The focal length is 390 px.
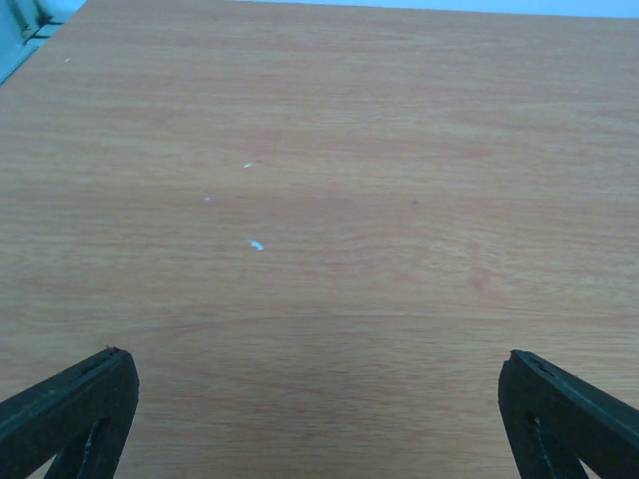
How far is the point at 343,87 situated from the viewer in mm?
295

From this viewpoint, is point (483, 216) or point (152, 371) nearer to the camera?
point (152, 371)

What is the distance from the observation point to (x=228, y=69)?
307mm

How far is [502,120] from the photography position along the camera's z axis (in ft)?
0.903

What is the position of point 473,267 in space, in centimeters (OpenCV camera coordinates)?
(7.9, 1.6, 19.4)

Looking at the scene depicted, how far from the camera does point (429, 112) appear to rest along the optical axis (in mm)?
279

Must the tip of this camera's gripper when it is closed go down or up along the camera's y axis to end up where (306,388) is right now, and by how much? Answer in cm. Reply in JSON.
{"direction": "down", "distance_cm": 2.7}

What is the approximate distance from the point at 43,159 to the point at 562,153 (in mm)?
329

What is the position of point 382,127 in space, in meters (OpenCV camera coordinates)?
(0.045, -0.074, 0.266)

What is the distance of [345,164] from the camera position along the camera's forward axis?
0.241m

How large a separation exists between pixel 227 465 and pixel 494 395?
0.348 ft

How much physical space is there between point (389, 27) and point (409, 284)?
0.283m

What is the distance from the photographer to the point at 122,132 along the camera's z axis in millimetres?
254

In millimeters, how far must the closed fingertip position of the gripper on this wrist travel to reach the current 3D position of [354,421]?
66

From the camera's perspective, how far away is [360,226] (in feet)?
0.689

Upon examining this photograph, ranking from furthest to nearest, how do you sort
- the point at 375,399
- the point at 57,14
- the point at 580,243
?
the point at 57,14
the point at 580,243
the point at 375,399

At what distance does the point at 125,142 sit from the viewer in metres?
0.248

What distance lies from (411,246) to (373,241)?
0.020m

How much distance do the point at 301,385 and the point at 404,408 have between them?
0.136ft

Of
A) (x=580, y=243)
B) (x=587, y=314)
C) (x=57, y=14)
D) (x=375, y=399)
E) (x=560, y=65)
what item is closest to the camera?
(x=375, y=399)

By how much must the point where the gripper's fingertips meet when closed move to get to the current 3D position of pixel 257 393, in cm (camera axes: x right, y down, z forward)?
(-2.4, 2.8, 5.8)

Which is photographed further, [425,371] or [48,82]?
[48,82]

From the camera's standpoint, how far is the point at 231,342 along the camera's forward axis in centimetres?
16.6

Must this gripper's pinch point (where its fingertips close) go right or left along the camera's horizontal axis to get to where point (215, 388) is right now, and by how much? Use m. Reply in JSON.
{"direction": "left", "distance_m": 0.041}

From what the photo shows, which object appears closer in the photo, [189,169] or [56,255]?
[56,255]

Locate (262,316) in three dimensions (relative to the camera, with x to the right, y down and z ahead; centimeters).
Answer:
(-2.4, 3.6, 17.4)

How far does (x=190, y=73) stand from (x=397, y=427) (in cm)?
28.4
